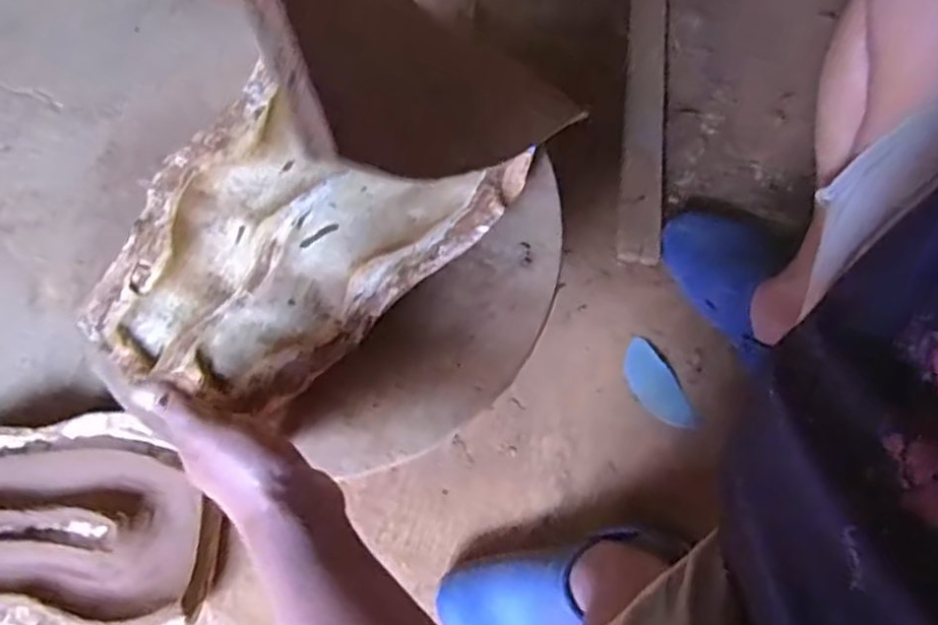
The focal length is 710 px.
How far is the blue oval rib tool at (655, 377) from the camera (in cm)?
83.7
